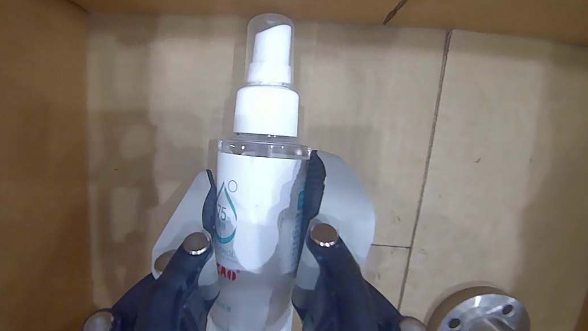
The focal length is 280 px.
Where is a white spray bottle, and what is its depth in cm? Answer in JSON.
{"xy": [262, 164], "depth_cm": 10.1}
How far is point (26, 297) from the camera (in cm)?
11.2
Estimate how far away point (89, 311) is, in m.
0.15
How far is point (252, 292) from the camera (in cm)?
10.8
